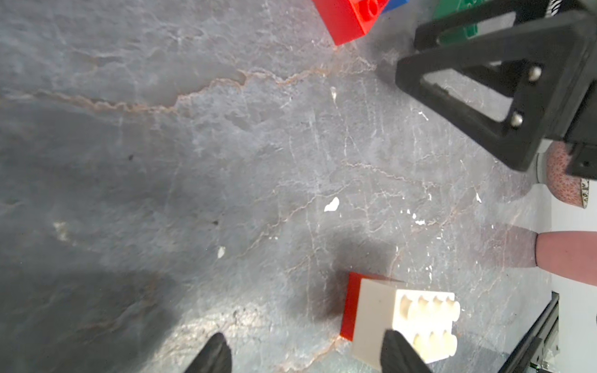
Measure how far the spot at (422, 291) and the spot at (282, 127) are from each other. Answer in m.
0.097 metres
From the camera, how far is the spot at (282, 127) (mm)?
136 millimetres
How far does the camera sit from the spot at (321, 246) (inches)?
6.1 inches
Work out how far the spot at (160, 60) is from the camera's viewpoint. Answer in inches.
3.9 inches
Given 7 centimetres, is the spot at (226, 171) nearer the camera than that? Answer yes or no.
No
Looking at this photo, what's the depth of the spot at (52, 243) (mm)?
84 millimetres
